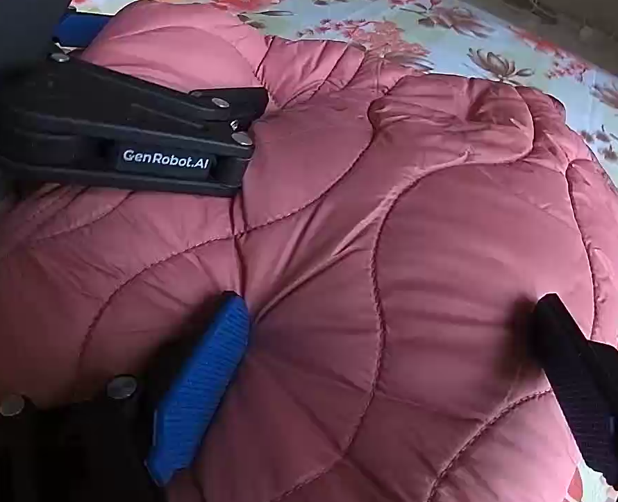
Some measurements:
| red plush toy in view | no |
| garment position in the image | (393,236) |
